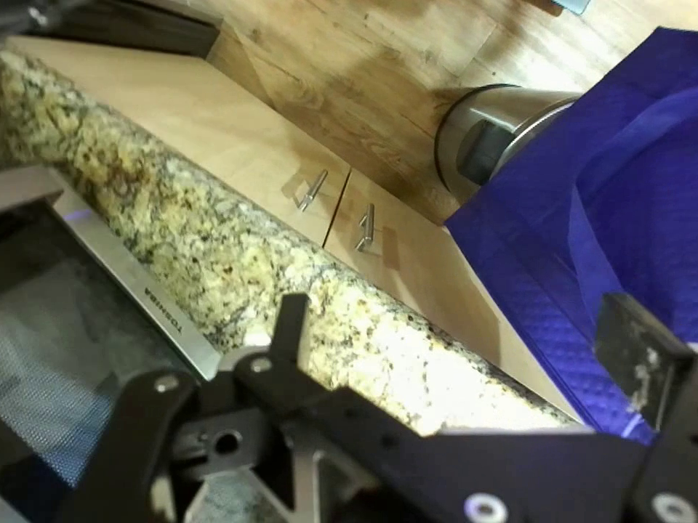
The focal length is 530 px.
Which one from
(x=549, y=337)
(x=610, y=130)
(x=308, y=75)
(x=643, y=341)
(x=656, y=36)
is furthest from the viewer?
(x=308, y=75)

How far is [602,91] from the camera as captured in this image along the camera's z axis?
0.60 metres

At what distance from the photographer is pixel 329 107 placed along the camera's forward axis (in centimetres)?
127.9

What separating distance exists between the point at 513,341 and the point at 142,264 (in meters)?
0.51

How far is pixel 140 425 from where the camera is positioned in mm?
96

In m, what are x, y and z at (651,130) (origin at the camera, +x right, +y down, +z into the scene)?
(0.277, -0.120, 0.485)

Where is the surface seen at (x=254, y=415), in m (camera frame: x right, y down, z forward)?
(-0.019, 0.032, 0.110)

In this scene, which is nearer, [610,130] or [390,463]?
[390,463]

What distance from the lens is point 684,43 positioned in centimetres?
54.5

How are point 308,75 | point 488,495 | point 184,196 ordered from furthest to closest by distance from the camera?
point 308,75 > point 184,196 > point 488,495

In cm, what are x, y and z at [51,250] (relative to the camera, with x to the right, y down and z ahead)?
(-23.4, -0.8, 42.3)

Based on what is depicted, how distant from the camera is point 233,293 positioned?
515 millimetres

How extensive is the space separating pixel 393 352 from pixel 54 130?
1.196 ft

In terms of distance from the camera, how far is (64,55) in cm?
60.9

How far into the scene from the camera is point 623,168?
0.49 m

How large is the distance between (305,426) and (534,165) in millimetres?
575

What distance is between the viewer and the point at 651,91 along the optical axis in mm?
534

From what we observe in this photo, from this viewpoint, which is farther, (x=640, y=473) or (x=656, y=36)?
(x=656, y=36)

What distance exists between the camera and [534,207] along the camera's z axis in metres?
0.56

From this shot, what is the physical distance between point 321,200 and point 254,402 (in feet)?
2.26

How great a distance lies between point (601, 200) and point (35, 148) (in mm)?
503

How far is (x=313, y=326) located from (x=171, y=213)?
17.1 cm

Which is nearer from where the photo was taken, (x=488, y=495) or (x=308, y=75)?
(x=488, y=495)
